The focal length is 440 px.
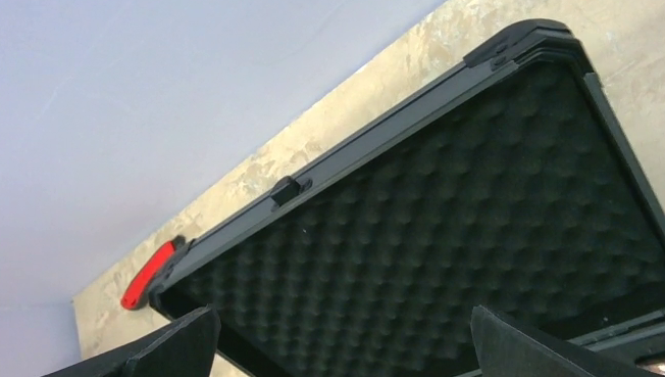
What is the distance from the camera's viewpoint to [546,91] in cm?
21.8

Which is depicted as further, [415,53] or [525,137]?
[415,53]

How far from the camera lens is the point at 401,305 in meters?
0.33

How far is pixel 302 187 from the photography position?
263 mm

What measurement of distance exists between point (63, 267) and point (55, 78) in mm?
432

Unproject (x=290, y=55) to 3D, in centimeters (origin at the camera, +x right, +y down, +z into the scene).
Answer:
(-4.3, -13.5, 45.9)

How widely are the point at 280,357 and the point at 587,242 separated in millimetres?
268

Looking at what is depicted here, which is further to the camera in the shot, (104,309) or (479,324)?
(104,309)

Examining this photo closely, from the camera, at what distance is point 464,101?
0.753 feet

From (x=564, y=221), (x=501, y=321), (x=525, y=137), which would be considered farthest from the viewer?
(x=564, y=221)

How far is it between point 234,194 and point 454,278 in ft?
1.21

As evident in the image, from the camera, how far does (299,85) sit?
505 millimetres

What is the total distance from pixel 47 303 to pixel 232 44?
67.9 centimetres

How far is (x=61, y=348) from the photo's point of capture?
0.80 m

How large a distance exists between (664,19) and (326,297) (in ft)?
1.13

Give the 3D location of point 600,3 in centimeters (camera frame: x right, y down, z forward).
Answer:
(22.7, -15.7, 36.8)

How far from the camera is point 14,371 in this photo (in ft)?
2.41

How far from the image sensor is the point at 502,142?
0.24 m

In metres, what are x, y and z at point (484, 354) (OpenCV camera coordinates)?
(0.045, 0.049, 0.128)

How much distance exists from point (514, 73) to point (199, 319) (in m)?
0.17

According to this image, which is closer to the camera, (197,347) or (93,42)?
(197,347)

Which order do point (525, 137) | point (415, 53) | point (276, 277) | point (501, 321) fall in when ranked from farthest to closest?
point (415, 53)
point (276, 277)
point (525, 137)
point (501, 321)

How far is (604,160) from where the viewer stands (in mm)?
234
